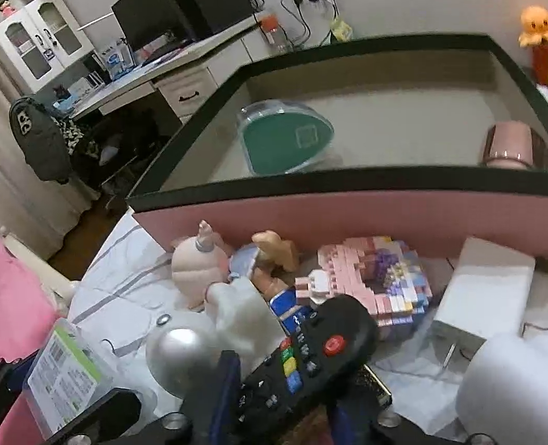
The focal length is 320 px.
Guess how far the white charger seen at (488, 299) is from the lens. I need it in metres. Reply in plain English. The white charger seen at (488, 299) is at a depth of 0.110 m.
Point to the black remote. (301, 367)
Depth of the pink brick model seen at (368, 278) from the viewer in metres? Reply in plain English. From the lens, the pink brick model seen at (368, 278) is about 0.141 m away.
